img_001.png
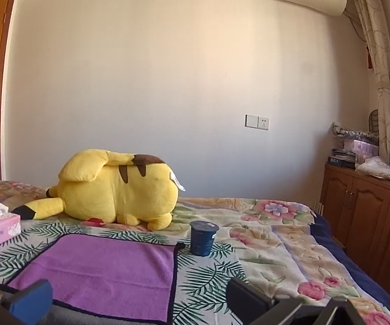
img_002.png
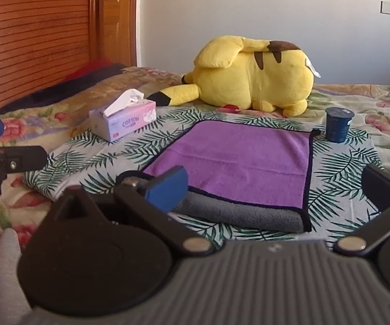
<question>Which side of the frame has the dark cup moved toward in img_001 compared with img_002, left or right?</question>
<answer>left</answer>
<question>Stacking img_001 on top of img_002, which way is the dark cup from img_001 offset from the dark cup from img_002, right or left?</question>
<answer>left</answer>
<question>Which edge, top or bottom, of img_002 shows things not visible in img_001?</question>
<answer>bottom</answer>
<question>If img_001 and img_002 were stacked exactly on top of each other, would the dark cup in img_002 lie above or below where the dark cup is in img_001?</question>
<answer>above</answer>
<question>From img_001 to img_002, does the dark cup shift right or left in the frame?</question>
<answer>right</answer>
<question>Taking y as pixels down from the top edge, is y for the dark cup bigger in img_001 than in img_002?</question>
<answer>yes</answer>
